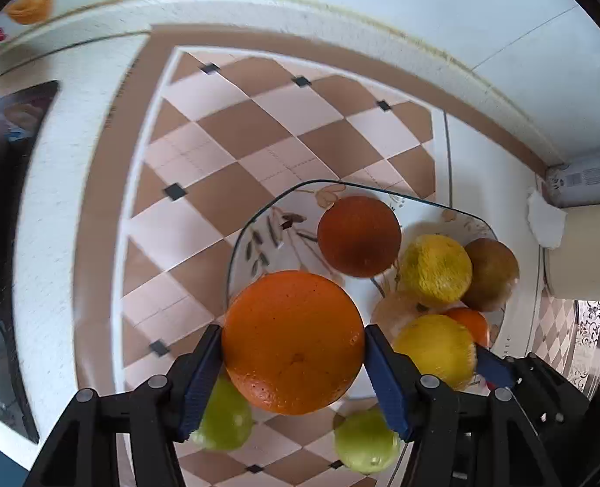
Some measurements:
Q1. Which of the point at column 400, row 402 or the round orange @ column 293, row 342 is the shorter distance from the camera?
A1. The point at column 400, row 402

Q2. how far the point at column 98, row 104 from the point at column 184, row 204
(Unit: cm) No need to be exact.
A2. Approx. 14 cm

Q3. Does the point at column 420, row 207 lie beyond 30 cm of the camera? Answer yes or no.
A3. No

